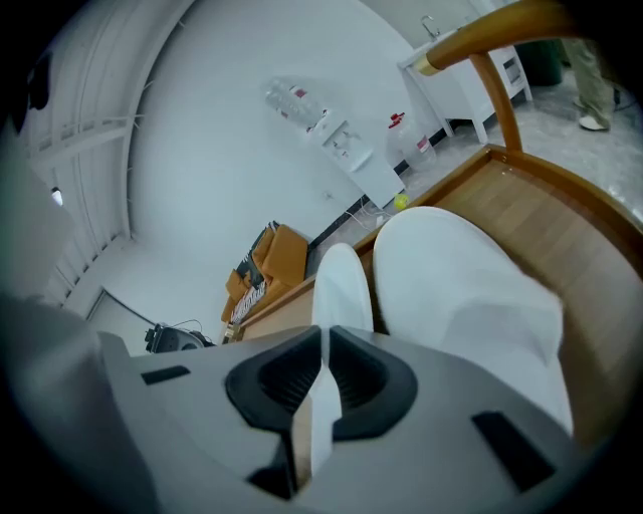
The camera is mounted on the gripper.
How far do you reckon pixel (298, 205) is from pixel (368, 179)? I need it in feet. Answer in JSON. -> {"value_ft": 2.5}
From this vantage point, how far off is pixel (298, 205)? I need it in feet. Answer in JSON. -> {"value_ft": 5.0}
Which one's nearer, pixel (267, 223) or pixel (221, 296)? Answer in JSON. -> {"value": "pixel (267, 223)"}
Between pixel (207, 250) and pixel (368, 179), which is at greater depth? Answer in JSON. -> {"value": "pixel (207, 250)"}
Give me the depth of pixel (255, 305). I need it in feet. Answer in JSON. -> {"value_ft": 5.3}
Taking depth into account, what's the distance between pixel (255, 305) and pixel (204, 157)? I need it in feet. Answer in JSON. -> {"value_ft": 5.6}
